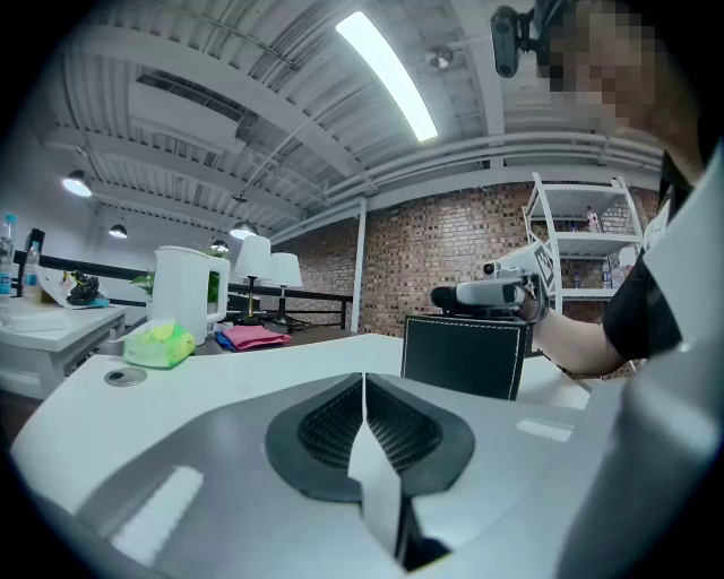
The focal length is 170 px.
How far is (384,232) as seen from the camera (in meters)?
2.414

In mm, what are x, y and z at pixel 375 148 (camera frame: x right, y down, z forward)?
(179, -1863, 1897)

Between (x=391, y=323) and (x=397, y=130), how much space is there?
2389mm

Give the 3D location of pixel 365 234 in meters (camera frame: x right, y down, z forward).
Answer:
(0.070, -0.848, 2.609)

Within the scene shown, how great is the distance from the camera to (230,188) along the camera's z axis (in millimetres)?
2247

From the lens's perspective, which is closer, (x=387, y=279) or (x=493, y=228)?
(x=493, y=228)

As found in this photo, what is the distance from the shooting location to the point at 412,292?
2.038 meters

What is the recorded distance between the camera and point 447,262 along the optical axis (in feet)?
5.947

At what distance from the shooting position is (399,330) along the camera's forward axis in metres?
2.095

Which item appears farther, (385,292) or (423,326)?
(385,292)

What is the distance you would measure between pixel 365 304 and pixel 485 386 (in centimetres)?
227.2

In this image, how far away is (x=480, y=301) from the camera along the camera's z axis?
0.159 metres

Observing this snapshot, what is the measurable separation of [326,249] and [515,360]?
3.235 m

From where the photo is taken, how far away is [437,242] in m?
1.913

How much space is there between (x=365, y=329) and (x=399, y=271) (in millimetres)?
926

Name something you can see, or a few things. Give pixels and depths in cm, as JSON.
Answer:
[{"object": "holder", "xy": [465, 357], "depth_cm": 15.2}]

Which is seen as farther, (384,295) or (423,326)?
(384,295)

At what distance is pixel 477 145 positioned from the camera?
135.9cm
